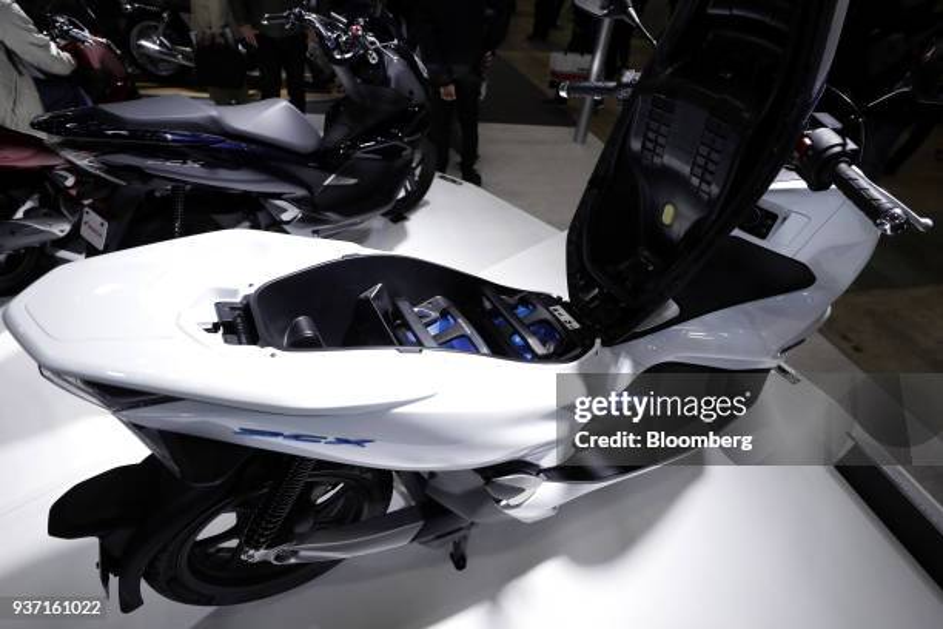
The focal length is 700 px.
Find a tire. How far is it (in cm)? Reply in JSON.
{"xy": [262, 578], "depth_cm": 133.2}
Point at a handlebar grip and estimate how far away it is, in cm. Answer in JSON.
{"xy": [877, 202], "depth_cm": 101.8}
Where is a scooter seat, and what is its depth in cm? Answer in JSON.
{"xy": [224, 121], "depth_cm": 201.7}
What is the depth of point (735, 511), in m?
1.621
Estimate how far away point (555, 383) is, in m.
1.214
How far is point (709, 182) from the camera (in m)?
1.262
